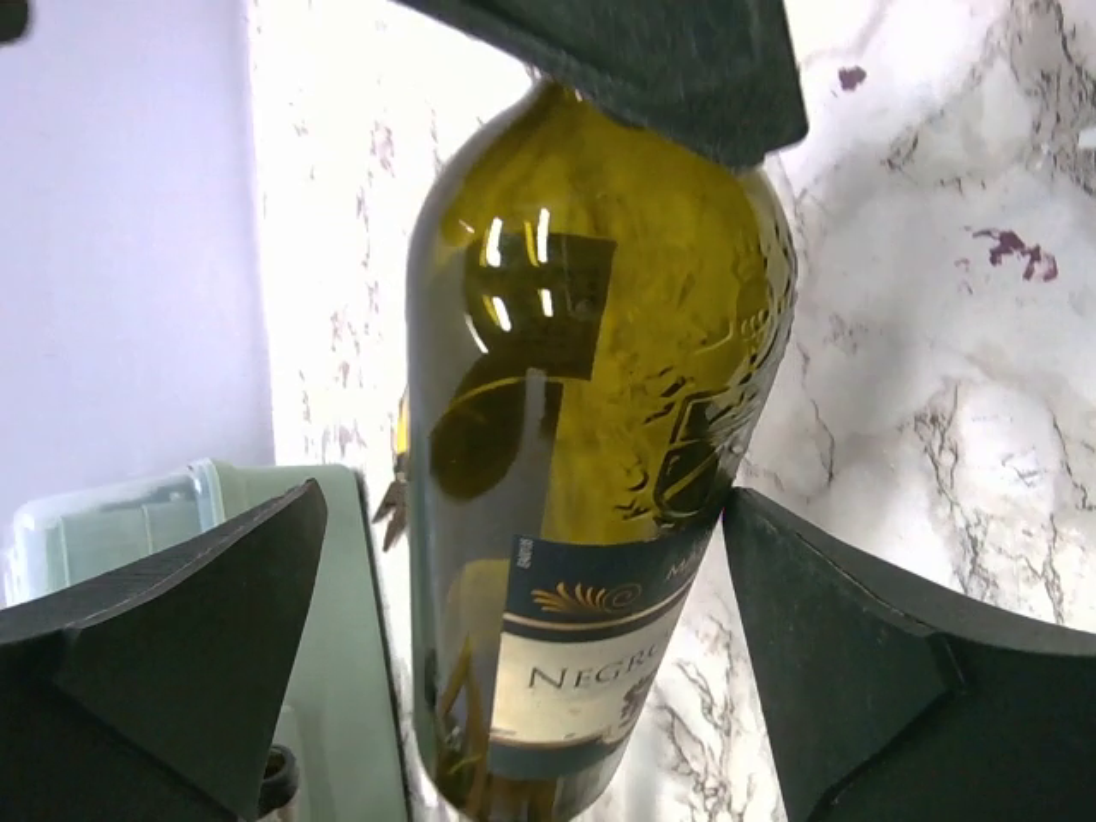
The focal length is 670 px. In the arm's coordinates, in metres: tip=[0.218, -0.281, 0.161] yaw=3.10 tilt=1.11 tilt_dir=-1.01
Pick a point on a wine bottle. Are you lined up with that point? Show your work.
Wine bottle: pixel (603, 274)
Spot straight below the gripper: (523, 504)
Error right in the image ~ 0.044 m
Error up in the image ~ 0.043 m
Image right, in the arm's axes = (cos(yaw), sin(yaw)) = (cos(3.10), sin(3.10)) = (-0.999, 0.042)
Image up, in the arm's axes = (-sin(yaw), cos(yaw)) = (-0.042, -0.999)
Move = error right * image right + error up * image up = 0.044 * (-0.999, 0.042) + 0.043 * (-0.042, -0.999) = (-0.046, -0.041) m
Target = tip + move = (0.218, -0.281) + (-0.046, -0.041) = (0.172, -0.322) m
Length of the move = sqrt((-0.046)**2 + (-0.041)**2) = 0.062 m
Lined up (within 0.02 m)? 0.062 >= 0.02, so no
